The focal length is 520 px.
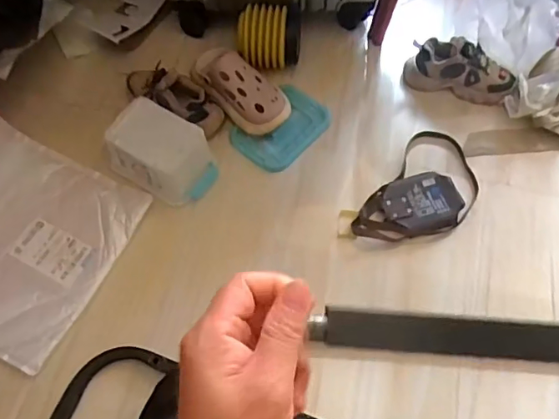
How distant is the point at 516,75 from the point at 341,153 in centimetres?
35.5

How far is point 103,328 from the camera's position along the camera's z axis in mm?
782

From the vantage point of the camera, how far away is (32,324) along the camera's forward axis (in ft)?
2.607

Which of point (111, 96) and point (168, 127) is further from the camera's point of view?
point (111, 96)

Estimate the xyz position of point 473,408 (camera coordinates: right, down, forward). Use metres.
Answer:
(0.278, 0.285, 0.741)

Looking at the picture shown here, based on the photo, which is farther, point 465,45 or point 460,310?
point 465,45

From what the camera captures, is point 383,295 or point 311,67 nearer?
point 383,295

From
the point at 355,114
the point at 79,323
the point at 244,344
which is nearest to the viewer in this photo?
the point at 244,344

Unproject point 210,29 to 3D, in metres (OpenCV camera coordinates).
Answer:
(-0.144, -0.377, 1.083)

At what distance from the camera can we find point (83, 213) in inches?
34.54

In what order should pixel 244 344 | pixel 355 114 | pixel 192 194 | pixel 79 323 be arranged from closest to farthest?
pixel 244 344
pixel 79 323
pixel 192 194
pixel 355 114

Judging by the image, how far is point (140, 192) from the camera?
899mm

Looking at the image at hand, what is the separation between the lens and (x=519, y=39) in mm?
890

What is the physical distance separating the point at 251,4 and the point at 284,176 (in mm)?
338

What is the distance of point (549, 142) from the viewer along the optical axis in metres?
0.942

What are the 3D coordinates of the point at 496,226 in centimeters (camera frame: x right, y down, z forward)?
(36.5, 2.9, 87.1)

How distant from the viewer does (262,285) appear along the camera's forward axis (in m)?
0.273

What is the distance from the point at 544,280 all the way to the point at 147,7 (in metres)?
0.923

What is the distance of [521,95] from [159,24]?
725 mm

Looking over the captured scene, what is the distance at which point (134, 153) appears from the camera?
0.848 m

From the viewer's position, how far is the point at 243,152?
935 millimetres

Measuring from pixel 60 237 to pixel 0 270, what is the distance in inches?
4.12
